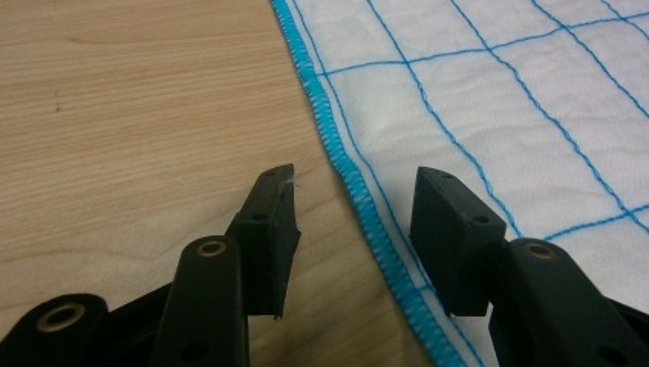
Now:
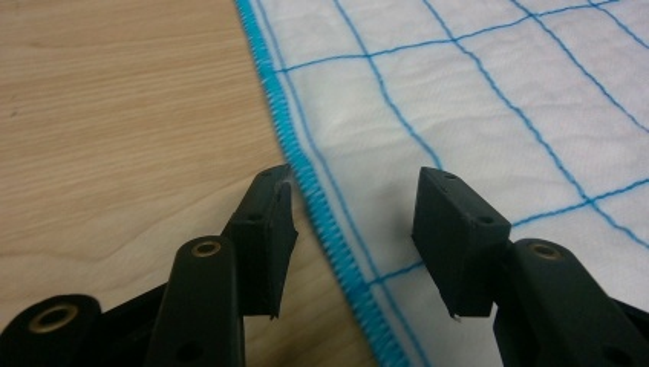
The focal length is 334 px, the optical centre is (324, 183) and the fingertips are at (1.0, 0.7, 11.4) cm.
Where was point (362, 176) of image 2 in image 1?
[409, 183]
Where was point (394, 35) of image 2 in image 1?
[431, 43]
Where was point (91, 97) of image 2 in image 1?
[133, 94]
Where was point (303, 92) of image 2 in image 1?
[346, 96]
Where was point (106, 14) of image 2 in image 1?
[143, 11]
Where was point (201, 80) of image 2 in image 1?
[242, 80]
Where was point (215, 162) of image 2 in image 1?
[261, 164]
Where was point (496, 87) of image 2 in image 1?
[533, 98]
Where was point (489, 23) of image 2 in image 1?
[522, 34]
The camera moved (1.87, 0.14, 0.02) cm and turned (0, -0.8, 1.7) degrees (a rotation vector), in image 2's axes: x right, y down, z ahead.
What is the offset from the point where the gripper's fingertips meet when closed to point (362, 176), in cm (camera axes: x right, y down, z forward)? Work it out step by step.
Same point in image 1: (409, 183)
Lens distortion: small
With the camera's turn undone = (409, 183) rotated by (0, 0.8, -1.7) degrees = (414, 180)
Parallax in x = 414 - 362 = 52 px
Pixels from centre = 414 - 324 = 90 px
Depth = (focal length · move right - pixels from centre · move ahead) / parallax = (334 · 1.87 - 90 · 0.02) / 52 = (624.58 - 1.8) / 52 = 622.78 / 52 = 12.0 cm
Right of the camera = (x - centre x) · depth / focal length = (362 - 324) · 12.0 / 334 = 1.4 cm
Down from the camera = (y - centre y) · depth / focal length = (176 - 183) · 12.0 / 334 = -0.3 cm
Offset = (right, down, depth) - fingertips = (1.4, -0.3, 12.0) - (1.0, 0.7, 11.4) = (0.4, -1.0, 0.6) cm
Would closing now pinch that exact spot? maybe
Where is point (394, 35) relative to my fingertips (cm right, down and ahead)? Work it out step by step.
Same point in image 1: (431, 43)
Lens distortion: small
With the camera's turn undone = (431, 43) rotated by (0, 0.8, -1.7) degrees = (432, 39)
Parallax in x = 432 - 394 = 38 px
Pixels from centre = 432 - 324 = 108 px
Depth = (focal length · move right - pixels from centre · move ahead) / parallax = (334 · 1.87 - 108 · 0.02) / 38 = (624.58 - 2.16) / 38 = 622.42 / 38 = 16.4 cm
Right of the camera = (x - centre x) · depth / focal length = (394 - 324) · 16.4 / 334 = 3.4 cm
Down from the camera = (y - centre y) · depth / focal length = (35 - 183) · 16.4 / 334 = -7.3 cm
Offset = (right, down, depth) - fingertips = (3.4, -7.3, 16.4) - (1.0, 0.7, 11.4) = (2.4, -8.0, 5.0) cm
Would closing now pinch that exact spot? no
